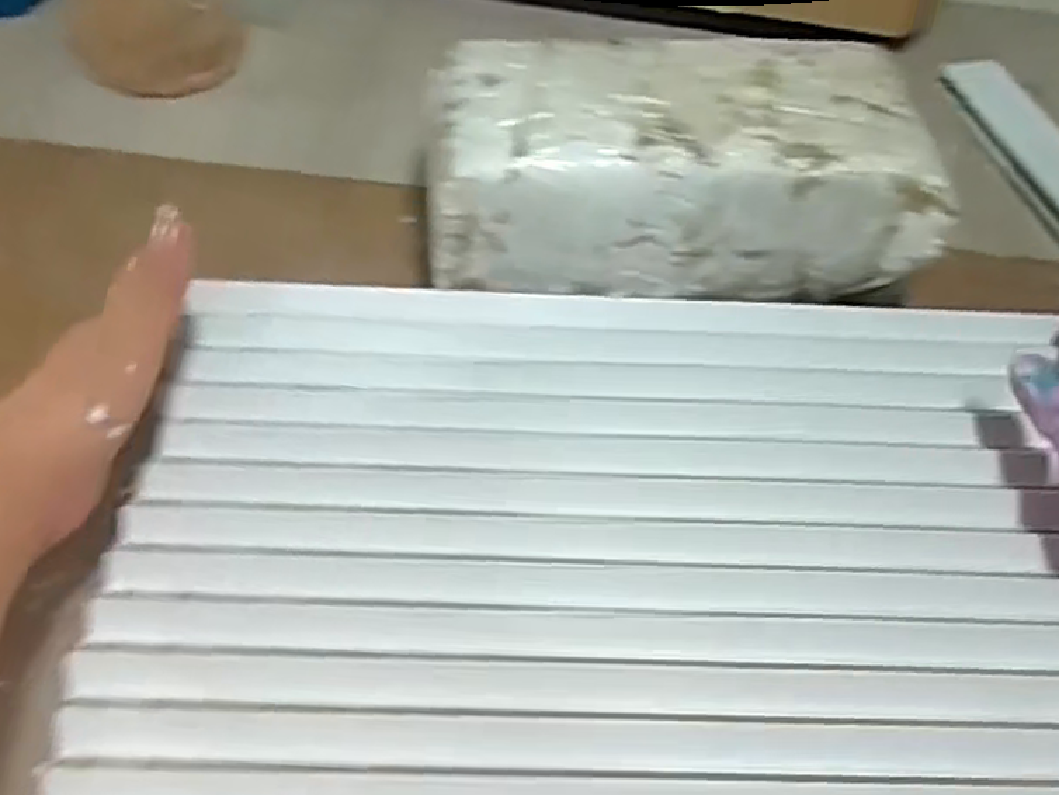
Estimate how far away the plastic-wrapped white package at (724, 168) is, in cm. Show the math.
Opposite edges: (427, 182), (952, 182)
True span ≈ 26.2 cm
Span in pixels = 952 − 427 = 525 px
Focal length ≈ 1020 px
Depth = focal length × true span ÷ span in pixels = 1020 × 26.2 ÷ 525 = 50.9 cm
